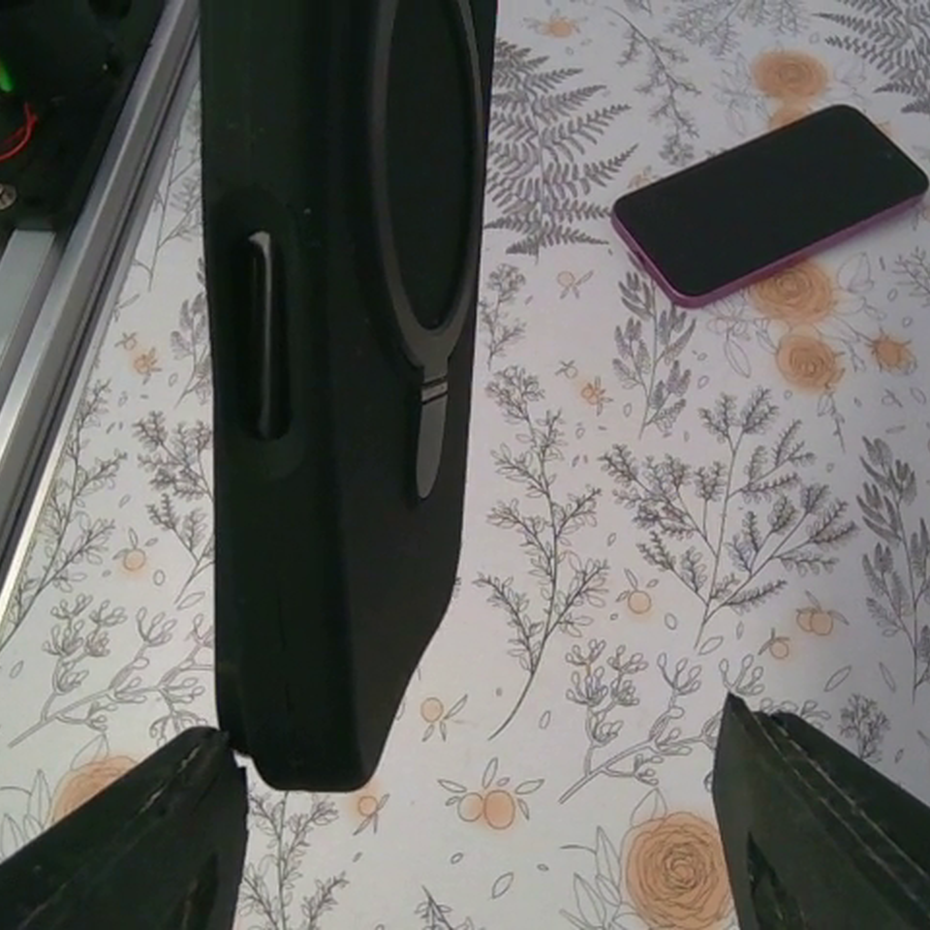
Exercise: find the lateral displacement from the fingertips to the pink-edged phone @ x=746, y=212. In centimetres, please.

Just about 11.7 cm to the right.

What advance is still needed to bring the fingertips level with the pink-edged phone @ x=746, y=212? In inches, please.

Estimated 13.6 in.

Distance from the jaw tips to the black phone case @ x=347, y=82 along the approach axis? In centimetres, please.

Looks like 1.3 cm.

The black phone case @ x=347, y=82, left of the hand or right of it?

Left, as far as I can tell.

